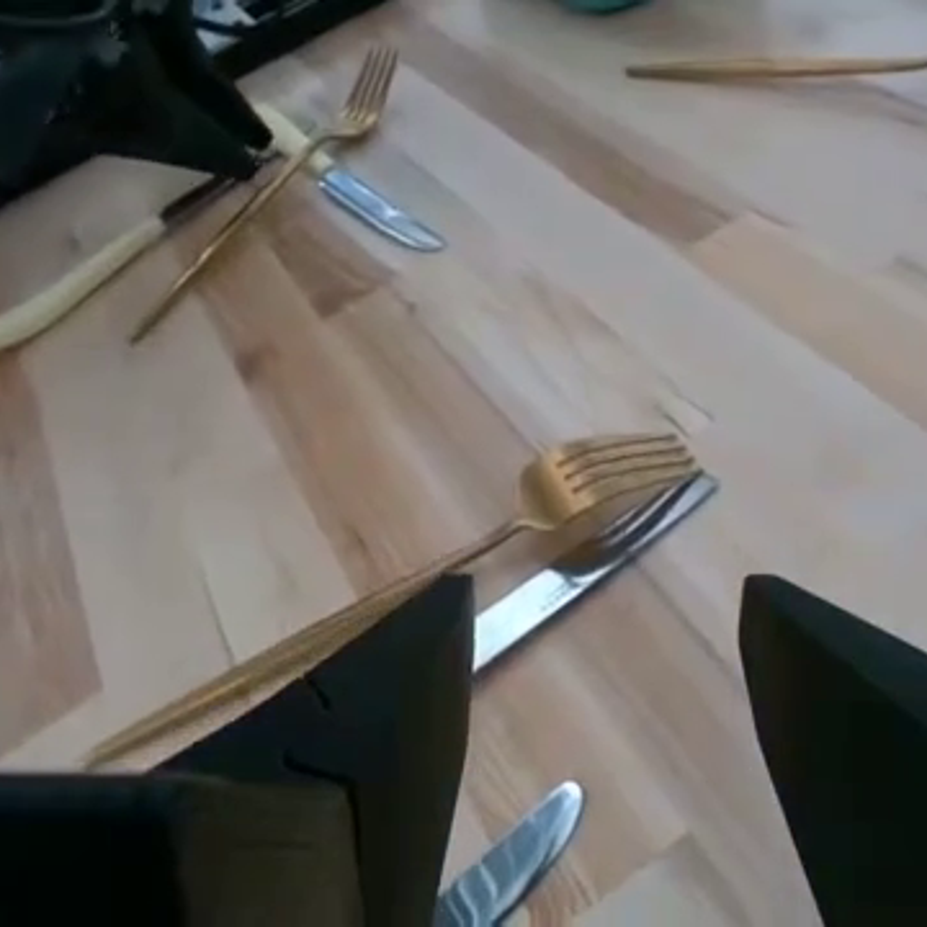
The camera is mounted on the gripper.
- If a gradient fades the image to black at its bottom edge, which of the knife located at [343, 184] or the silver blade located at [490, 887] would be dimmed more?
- The silver blade
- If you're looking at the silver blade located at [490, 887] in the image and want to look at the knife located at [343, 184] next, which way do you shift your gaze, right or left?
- Left
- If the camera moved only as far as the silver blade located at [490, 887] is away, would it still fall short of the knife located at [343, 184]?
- Yes
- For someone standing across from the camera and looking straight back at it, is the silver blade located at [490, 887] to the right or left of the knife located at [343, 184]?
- Left
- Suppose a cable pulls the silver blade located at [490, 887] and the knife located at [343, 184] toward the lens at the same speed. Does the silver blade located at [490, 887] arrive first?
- Yes
